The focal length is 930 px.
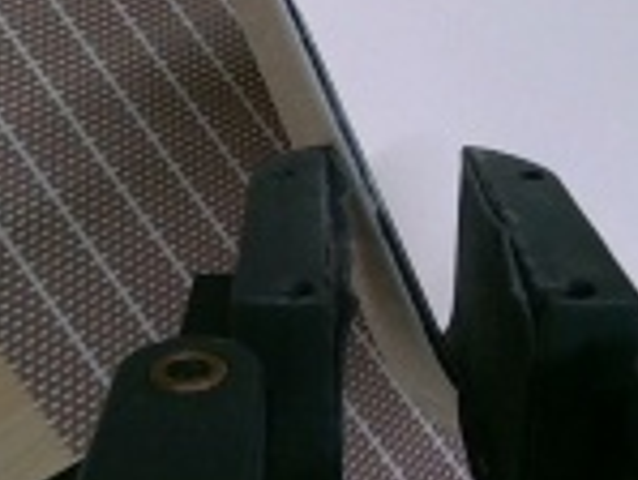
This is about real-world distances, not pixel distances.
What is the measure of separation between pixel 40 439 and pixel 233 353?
0.326 feet

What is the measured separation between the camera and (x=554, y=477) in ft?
0.256

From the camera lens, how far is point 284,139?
209 millimetres

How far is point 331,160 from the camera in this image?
10.4 cm

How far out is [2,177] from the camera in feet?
0.564

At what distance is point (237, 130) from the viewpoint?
0.666ft

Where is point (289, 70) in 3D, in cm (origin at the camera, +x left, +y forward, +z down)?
(0.4, 10.9, -2.0)

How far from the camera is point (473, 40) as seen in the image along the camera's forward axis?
0.161 meters

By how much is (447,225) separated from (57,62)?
0.303ft

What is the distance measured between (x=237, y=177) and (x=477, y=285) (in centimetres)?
11.2

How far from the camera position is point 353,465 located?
0.187 m

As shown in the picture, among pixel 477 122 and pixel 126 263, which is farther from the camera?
pixel 126 263

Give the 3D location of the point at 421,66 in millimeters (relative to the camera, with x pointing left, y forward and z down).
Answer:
(-17, 153, -29)

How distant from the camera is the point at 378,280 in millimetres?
105

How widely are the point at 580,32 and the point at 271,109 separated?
0.071 metres

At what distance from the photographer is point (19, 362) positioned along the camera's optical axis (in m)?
0.162

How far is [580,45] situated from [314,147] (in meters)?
0.089

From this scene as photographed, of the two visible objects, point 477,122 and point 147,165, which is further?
point 147,165

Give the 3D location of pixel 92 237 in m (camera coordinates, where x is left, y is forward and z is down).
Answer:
(0.043, 0.177, -0.001)

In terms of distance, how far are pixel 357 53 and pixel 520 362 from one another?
79mm
